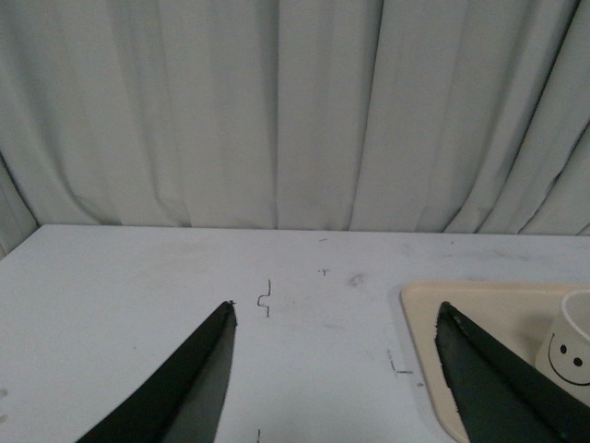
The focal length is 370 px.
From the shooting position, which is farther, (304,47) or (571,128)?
(571,128)

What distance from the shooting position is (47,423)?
1.081ft

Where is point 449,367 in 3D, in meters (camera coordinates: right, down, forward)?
(0.039, 0.036, 0.092)

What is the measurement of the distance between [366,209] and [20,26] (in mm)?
505

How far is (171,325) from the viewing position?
0.434 m

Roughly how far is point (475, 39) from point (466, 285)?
0.307 meters

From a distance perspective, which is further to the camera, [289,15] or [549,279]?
[549,279]

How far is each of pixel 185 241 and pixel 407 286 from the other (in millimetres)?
341

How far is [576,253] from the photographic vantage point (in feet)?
1.861

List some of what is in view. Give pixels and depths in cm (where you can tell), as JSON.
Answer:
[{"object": "plate", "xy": [461, 309]}, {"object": "mug", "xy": [571, 346], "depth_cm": 32.6}]

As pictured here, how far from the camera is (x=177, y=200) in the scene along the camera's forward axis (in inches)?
22.82

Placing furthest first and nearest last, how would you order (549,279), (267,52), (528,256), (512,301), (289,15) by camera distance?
(528,256), (549,279), (512,301), (267,52), (289,15)

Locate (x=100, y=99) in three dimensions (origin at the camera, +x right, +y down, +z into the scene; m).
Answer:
(-0.253, -0.165, 0.474)

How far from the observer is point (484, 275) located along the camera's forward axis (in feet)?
1.704

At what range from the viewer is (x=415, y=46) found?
1.391 ft

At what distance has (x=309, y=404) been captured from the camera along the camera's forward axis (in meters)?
0.347

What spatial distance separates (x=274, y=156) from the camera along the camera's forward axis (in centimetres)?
51.9

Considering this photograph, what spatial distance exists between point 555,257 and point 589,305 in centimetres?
20.8
